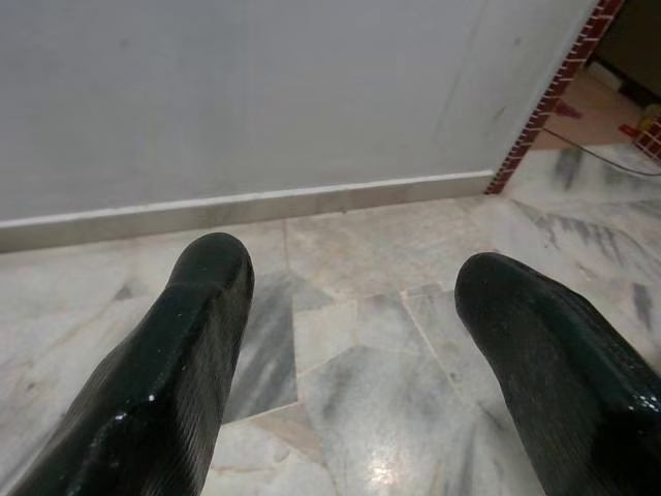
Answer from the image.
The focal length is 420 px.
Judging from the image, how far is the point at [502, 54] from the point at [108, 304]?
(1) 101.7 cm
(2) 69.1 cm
(1)
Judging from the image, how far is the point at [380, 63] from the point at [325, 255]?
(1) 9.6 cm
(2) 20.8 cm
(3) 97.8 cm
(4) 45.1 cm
(4)
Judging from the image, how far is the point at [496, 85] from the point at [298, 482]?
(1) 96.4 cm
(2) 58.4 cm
(1)
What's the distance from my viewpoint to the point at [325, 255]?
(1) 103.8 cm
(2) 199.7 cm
(1)
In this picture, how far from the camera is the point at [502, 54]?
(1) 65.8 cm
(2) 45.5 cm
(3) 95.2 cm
(3)
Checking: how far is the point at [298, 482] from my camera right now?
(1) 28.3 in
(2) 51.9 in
(1)
